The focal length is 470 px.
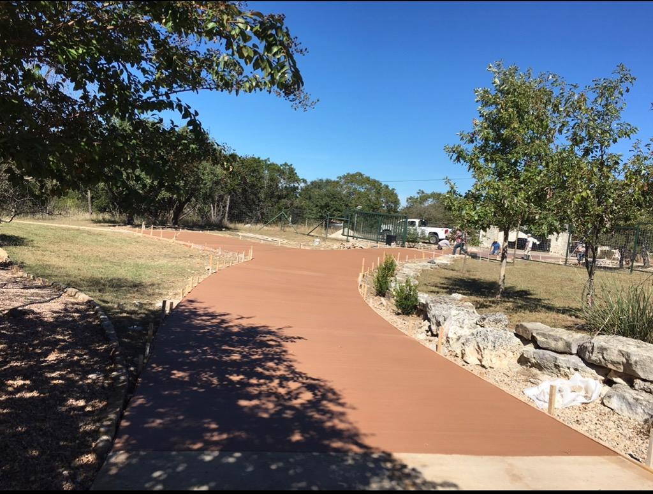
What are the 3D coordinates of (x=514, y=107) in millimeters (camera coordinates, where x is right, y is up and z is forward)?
(4913, 3645, 12219)

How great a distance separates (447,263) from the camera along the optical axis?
77.0 ft

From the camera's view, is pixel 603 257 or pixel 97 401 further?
pixel 603 257

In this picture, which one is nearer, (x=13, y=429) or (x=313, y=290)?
(x=13, y=429)

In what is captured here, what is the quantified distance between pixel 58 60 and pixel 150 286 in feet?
25.3

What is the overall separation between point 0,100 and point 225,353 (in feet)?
13.5

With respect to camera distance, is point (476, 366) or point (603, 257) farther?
point (603, 257)

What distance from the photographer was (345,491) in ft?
10.9

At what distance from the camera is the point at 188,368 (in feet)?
18.8

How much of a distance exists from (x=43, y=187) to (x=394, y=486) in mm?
4088

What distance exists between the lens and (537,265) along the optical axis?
25891 millimetres

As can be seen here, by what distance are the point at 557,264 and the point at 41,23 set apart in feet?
92.4

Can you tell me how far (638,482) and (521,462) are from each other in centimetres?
89

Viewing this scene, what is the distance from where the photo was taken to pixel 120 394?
4676 millimetres

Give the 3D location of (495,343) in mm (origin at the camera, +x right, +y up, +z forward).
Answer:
(2586, -1471, 7160)

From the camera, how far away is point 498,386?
6.25m

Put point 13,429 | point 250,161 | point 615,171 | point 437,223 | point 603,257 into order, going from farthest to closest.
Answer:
point 437,223
point 250,161
point 603,257
point 615,171
point 13,429

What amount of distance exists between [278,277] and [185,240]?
10.0 meters

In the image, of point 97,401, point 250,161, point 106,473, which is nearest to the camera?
point 106,473

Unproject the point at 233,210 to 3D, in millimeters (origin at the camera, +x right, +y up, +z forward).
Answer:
(-8307, 3283, 41812)

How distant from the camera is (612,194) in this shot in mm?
8898

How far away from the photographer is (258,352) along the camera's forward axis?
6758 mm

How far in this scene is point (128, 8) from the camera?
4.24m
